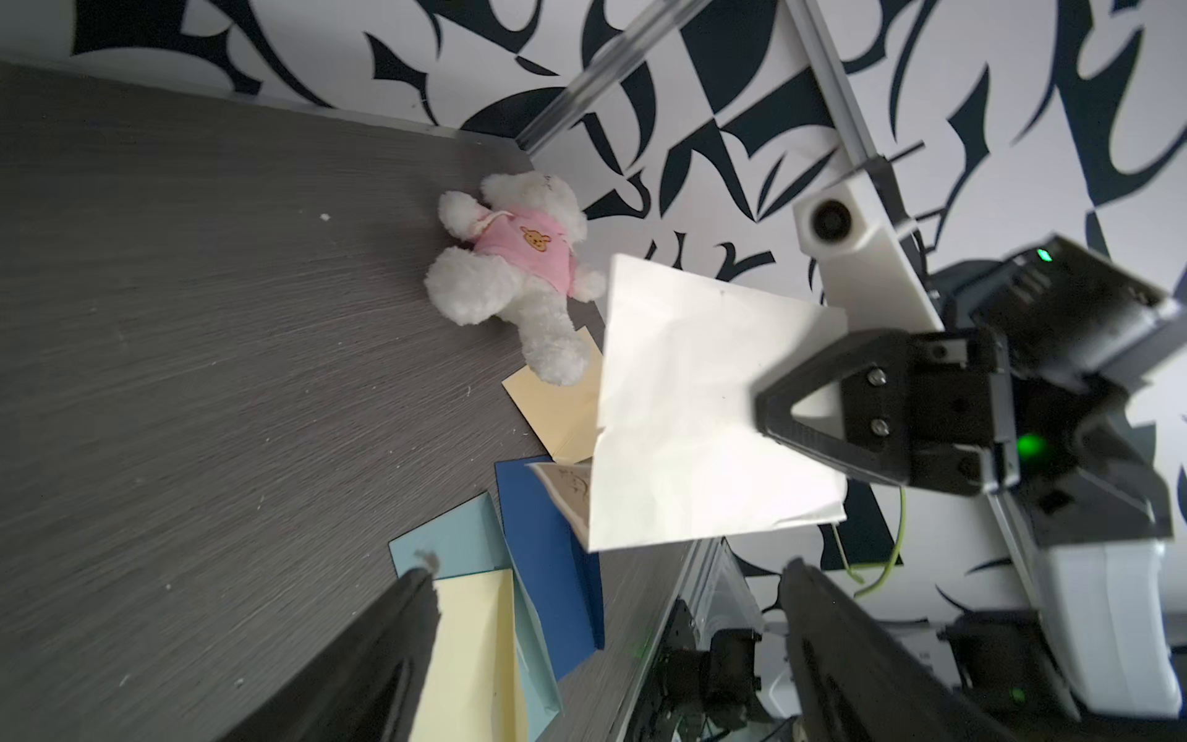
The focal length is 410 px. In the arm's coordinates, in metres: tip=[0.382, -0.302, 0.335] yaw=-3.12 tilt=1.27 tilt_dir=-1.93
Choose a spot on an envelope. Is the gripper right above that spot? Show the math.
Envelope: at (693, 411)
Going straight down, the gripper lands at: (220, 647)
Offset right in the image: about 0.044 m
Offset up in the image: about 0.061 m
Image right, in the arm's axes = (cos(yaw), sin(yaw)) = (cos(-3.12), sin(-3.12)) = (-1.000, -0.022)
Image up, in the arm's axes = (-sin(yaw), cos(yaw)) = (0.022, -1.000)
Move = offset right * image right + offset up * image up = 0.044 * (-1.000, -0.022) + 0.061 * (0.022, -1.000) = (-0.043, -0.062) m
Goal = tip + move = (0.382, -0.302) + (-0.043, -0.062) = (0.339, -0.364) m
Distance to move = sqrt((-0.043)^2 + (-0.062)^2) = 0.075 m
Lined up (within 0.02 m)? 0.075 >= 0.02, so no
